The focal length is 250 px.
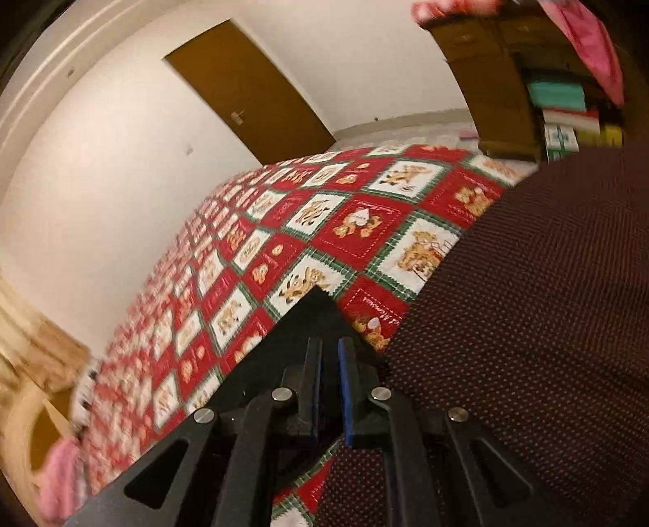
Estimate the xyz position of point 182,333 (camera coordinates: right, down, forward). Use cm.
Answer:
(-26.5, 12.7, 40.3)

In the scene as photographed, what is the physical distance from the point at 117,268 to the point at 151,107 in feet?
5.15

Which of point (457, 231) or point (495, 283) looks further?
point (457, 231)

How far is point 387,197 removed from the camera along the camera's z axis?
0.28 meters

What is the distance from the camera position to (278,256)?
334 millimetres

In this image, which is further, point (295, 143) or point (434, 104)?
point (295, 143)

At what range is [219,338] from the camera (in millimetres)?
312

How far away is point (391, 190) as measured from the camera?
28.4cm

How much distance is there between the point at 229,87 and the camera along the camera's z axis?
6.449 feet

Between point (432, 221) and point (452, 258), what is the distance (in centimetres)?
7.1

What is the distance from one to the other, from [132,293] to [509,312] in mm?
2618

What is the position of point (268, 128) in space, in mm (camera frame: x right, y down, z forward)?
(-580, -1413, 2321)

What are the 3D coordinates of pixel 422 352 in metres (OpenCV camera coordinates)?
(0.061, 0.055, 0.142)

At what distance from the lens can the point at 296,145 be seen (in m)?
2.53

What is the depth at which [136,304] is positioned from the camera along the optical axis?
1.06m

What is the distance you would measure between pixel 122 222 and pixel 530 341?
2.60m

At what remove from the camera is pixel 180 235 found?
4.153ft

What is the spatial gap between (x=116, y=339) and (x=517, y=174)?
66.60 inches

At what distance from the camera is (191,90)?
1.79 meters

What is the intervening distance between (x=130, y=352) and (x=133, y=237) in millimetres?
1686

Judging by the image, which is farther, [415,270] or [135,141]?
[135,141]

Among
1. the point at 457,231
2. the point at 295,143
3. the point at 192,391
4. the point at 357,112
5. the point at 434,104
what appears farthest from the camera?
the point at 295,143

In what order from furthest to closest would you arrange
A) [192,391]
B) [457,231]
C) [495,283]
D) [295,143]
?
1. [295,143]
2. [192,391]
3. [457,231]
4. [495,283]
